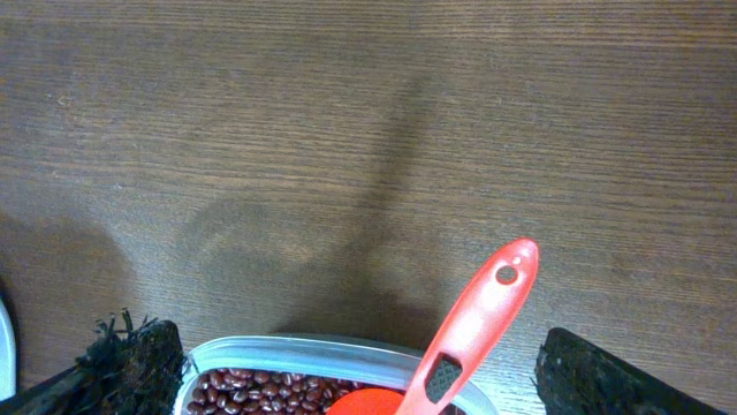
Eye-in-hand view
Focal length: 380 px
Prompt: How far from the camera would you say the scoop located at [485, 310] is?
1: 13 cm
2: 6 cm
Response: 1

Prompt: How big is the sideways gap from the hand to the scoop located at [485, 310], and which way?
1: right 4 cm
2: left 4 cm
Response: 1

